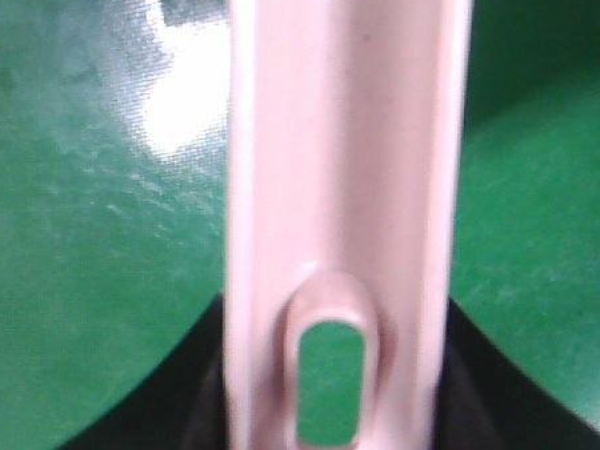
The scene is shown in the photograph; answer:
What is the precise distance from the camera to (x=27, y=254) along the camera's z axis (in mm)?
206

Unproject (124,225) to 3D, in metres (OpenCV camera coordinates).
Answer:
(-0.051, 0.000, 0.195)

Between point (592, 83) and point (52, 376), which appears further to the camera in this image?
point (52, 376)

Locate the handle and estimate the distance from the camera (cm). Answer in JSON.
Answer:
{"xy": [346, 76], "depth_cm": 11.0}

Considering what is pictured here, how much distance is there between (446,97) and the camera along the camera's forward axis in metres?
0.091

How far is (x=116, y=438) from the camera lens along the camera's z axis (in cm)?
7.5

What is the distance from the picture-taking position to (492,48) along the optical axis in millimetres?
157

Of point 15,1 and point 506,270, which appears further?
point 506,270

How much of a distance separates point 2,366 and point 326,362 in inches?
4.37

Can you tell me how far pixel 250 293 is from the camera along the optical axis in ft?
0.322

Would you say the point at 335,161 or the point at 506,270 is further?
the point at 506,270

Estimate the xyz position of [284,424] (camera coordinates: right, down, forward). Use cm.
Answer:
(-0.2, 2.3, 7.9)

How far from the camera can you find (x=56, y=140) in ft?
0.598

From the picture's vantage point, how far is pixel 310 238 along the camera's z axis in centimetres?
11.2

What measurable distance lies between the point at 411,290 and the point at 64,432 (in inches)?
7.39

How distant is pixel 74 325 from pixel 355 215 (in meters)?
0.139

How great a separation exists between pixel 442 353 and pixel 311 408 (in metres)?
0.125

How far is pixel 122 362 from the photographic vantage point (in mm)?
225
